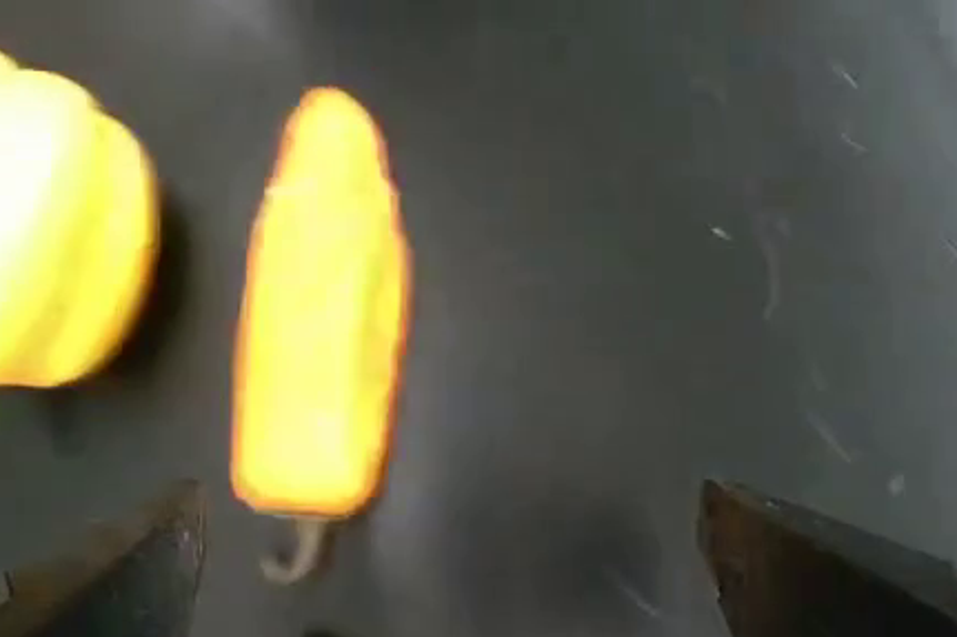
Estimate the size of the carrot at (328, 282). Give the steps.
True size ≈ 14.3 cm
Opposite edges: (289, 581), (353, 99)
Size in pixels = √((353 - 289)² + (581 - 99)²) = 486 px
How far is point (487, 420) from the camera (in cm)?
21.4
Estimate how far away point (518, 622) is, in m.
0.203
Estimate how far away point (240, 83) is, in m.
0.238
